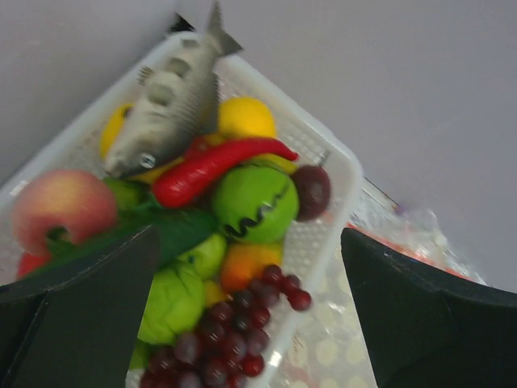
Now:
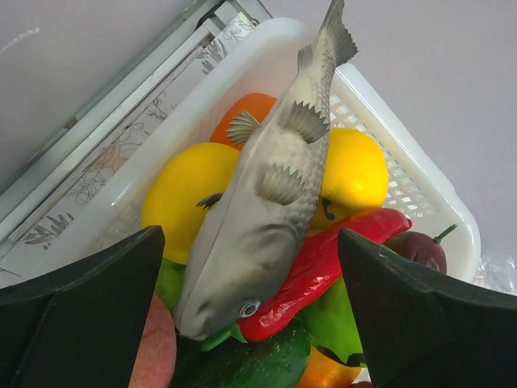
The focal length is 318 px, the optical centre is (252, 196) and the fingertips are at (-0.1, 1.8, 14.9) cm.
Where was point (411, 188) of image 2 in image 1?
[299, 135]
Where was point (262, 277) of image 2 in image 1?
[151, 138]
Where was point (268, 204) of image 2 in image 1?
[156, 105]
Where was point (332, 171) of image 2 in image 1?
[227, 116]
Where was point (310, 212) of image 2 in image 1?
[186, 115]
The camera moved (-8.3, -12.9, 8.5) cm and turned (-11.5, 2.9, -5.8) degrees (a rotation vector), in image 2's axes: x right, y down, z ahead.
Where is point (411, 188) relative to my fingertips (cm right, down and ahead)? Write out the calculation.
Same point in image 1: (299, 135)
Lens distortion: small
Corrected for the turn = (299, 135) rotated by (11.5, -2.9, 5.8) degrees = (295, 71)
Disparity in y = 71 - 188 = -117 px
Pixels from centre = 71 - 196 = -125 px
Depth = (focal length * move down - pixels from centre * move ahead) / disparity = (318 * (-12.9) - (-125) * 8.5) / (-117) = (-4102.2 - (-1062.5)) / (-117) = -3039.7 / (-117) = 26.0 cm
Right of the camera ≈ 13.2 cm
Down from the camera ≈ -0.7 cm
Offset = (right, down, depth) - fingertips = (13.2, -0.7, 26.0) - (-0.1, 1.8, 14.9) = (13.3, -2.5, 11.1) cm
Between the fingers? no
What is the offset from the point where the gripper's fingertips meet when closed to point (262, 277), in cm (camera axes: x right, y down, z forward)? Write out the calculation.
Same point in image 1: (151, 138)
Lens distortion: small
Corrected for the turn = (151, 138) rotated by (11.5, -2.9, 5.8) degrees = (136, 55)
Disparity in y = 55 - 277 = -222 px
Pixels from centre = 55 - 196 = -141 px
Depth = (focal length * move down - pixels from centre * move ahead) / disparity = (318 * (-12.9) - (-141) * 8.5) / (-222) = (-4102.2 - (-1198.5)) / (-222) = -2903.7 / (-222) = 13.1 cm
Right of the camera = (x - centre x) * depth / focal length = (262 - 252) * 13.1 / 318 = 0.4 cm
Down from the camera = (y - centre y) * depth / focal length = (277 - 196) * 13.1 / 318 = 3.3 cm
Offset = (right, down, depth) - fingertips = (0.4, 3.3, 13.1) - (-0.1, 1.8, 14.9) = (0.5, 1.5, -1.8) cm
Between the fingers? yes
